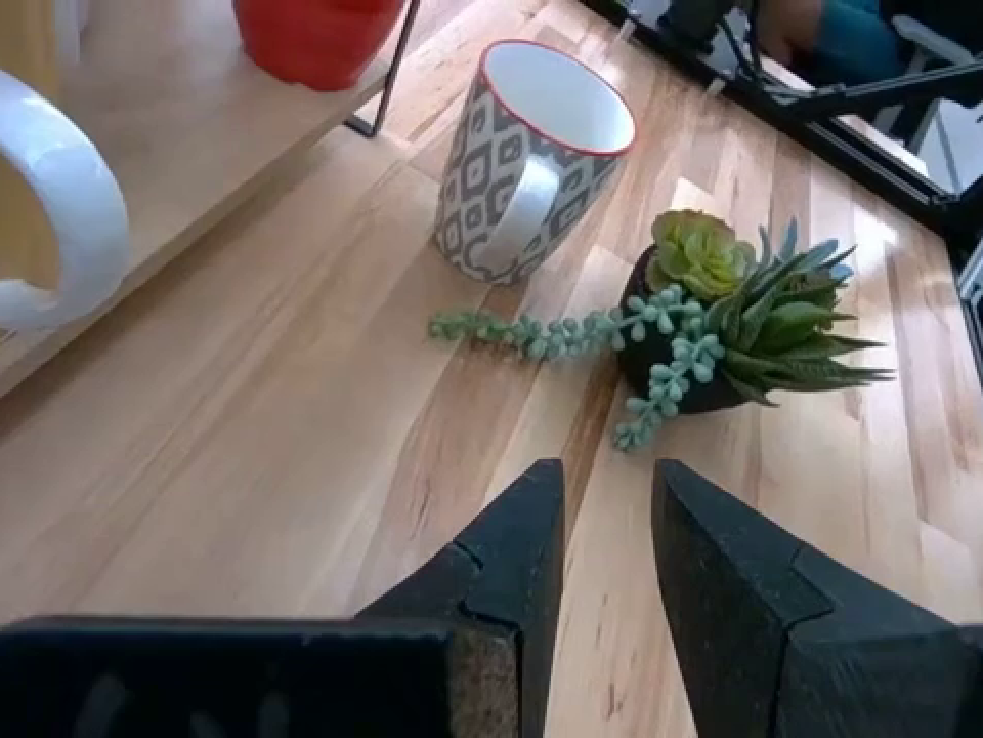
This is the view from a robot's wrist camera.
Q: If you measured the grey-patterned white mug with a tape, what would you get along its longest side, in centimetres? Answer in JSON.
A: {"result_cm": 12.4}
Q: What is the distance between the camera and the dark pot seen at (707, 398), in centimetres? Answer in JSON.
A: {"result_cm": 33.9}
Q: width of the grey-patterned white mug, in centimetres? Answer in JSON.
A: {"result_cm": 7.6}
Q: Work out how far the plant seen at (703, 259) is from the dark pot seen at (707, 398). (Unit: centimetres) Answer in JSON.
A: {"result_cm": 7.2}
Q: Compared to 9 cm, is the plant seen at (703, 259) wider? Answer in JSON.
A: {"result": false}
